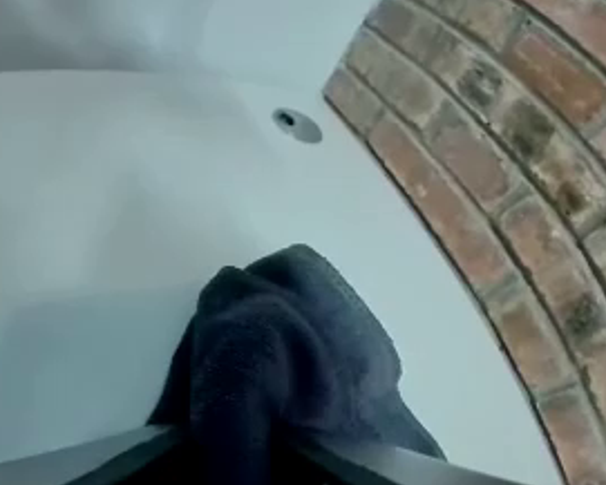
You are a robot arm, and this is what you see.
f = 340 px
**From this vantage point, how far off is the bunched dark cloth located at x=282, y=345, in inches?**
4.4

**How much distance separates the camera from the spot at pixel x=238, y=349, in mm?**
103

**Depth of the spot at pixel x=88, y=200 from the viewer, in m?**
0.204

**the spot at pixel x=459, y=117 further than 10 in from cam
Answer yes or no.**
Yes.

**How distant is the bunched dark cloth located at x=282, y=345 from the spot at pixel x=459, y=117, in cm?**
34.9

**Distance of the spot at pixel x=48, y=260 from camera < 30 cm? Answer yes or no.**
Yes.

